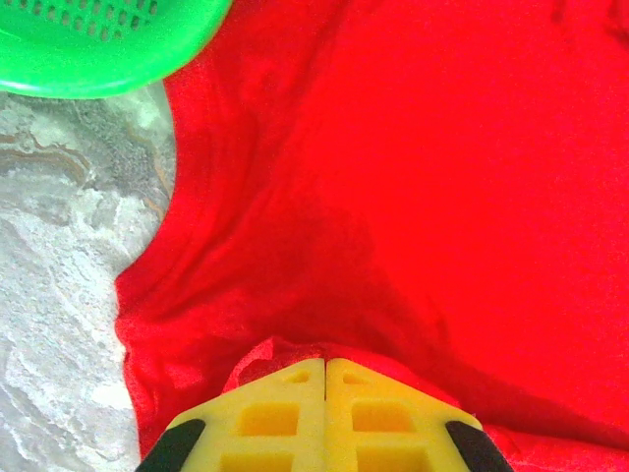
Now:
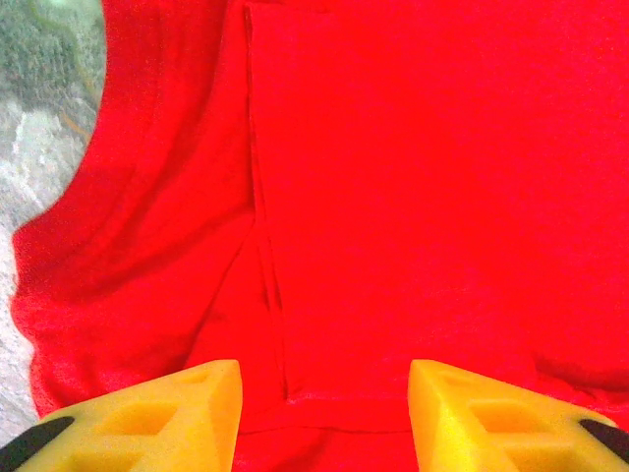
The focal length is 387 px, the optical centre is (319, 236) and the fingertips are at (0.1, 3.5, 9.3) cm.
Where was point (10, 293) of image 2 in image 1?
[112, 315]
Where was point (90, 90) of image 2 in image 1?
[163, 182]
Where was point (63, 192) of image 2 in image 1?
[145, 249]
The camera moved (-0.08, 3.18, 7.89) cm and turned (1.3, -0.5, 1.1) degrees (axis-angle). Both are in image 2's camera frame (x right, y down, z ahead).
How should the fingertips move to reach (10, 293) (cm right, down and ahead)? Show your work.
In image 1: (112, 315)
Lens distortion: small
Corrected for the turn = (112, 315) rotated by (-1.3, 0.5, -1.1) degrees = (117, 328)
Shift in x = 117 − 10 = 107 px
Pixels from centre = 117 − 319 = -202 px
Depth = (focal length × move right − pixels from centre × move ahead) / shift = (387 × (-0.08) − (-202) × 7.89) / 107 = (-30.96 − (-1593.78)) / 107 = 1562.82 / 107 = 14.6 cm
Right of the camera ≈ -11.8 cm
Down from the camera ≈ 2.2 cm
Offset = (right, down, depth) − fingertips = (-11.8, 2.2, 14.6) − (0.1, 3.5, 9.3) = (-11.9, -1.3, 5.3) cm
Between the fingers? no
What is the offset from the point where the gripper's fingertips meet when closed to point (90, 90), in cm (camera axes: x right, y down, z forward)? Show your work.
In image 1: (163, 182)
Lens distortion: small
Corrected for the turn = (163, 182) rotated by (-1.3, 0.5, -1.1) degrees = (166, 194)
Shift in y = 194 − 90 = 104 px
Pixels from centre = 194 − 236 = -42 px
Depth = (focal length × move down − pixels from centre × move ahead) / shift = (387 × 3.18 − (-42) × 7.89) / 104 = (1230.66 − (-331.38)) / 104 = 1562.04 / 104 = 15.0 cm
Right of the camera = (x − centre x) × depth / focal length = (90 − 319) × 15.0 / 387 = -8.9 cm
Down from the camera = (y − centre y) × depth / focal length = (90 − 236) × 15.0 / 387 = -5.7 cm
Offset = (right, down, depth) − fingertips = (-8.9, -5.7, 15.0) − (0.1, 3.5, 9.3) = (-9.0, -9.2, 5.7) cm
Between the fingers? no
